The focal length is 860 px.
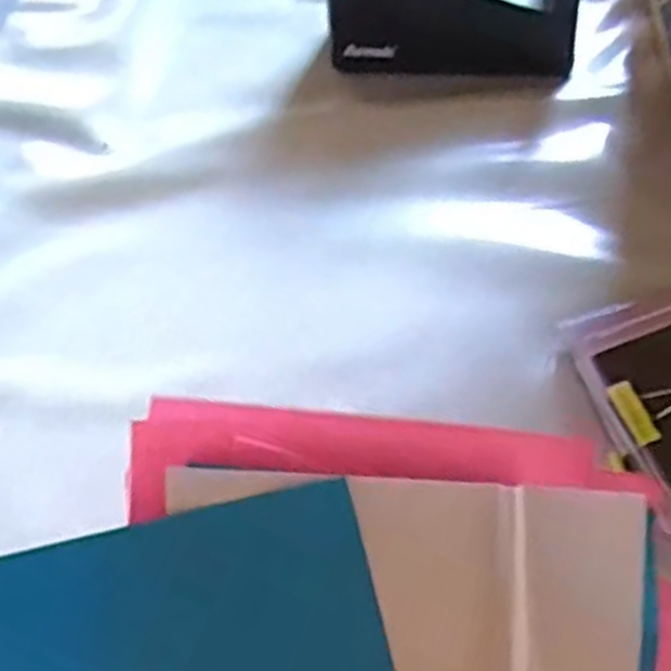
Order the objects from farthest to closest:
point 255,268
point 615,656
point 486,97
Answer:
point 486,97 > point 255,268 > point 615,656

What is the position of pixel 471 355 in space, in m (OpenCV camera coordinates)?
(0.091, 0.013, 0.578)

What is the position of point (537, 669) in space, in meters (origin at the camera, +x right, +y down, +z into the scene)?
(0.087, 0.144, 0.372)

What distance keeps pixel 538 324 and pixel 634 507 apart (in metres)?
0.231

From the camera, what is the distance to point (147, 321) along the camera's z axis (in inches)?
23.90

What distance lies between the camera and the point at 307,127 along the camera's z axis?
0.689m

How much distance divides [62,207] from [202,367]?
180 mm

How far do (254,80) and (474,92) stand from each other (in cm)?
18.7

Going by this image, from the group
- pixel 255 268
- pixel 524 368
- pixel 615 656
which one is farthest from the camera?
pixel 255 268

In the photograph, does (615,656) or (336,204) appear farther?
(336,204)

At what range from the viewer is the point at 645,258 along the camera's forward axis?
23.86 inches

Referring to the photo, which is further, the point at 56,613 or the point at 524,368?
the point at 524,368

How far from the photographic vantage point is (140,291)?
618 millimetres

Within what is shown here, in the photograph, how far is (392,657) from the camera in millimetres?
379

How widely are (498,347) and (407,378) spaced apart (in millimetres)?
64

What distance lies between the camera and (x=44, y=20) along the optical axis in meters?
0.805

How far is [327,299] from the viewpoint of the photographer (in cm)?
60.9

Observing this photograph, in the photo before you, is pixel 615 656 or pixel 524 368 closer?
pixel 615 656

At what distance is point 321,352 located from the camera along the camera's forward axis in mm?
596

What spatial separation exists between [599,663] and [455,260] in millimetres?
313

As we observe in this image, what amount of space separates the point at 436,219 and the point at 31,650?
1.293 ft

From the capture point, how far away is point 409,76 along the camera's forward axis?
2.389 feet

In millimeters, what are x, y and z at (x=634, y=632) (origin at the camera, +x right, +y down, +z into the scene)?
(127, 126, 366)
